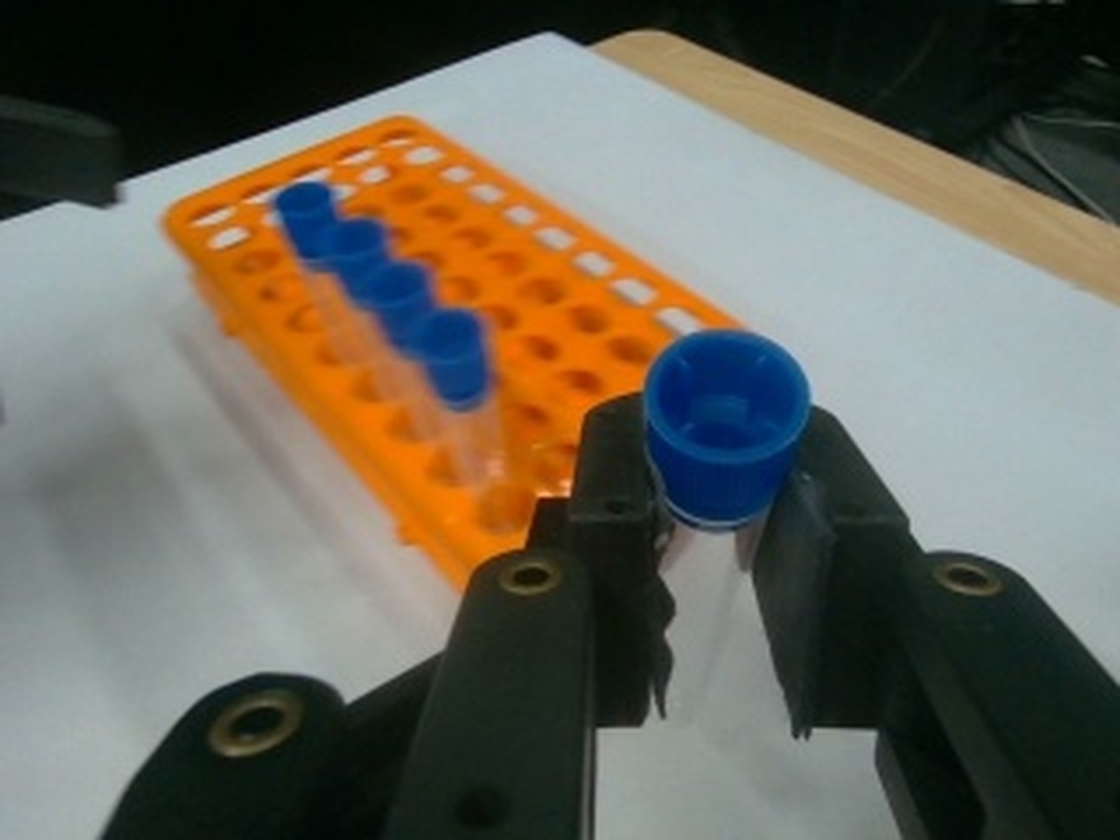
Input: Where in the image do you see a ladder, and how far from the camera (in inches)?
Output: I can't answer that: there isn't a ladder in the photo.
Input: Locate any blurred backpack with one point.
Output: This photo doesn't show any blurred backpack.
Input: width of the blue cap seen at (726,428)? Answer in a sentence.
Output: I'd say 0.6 inches.
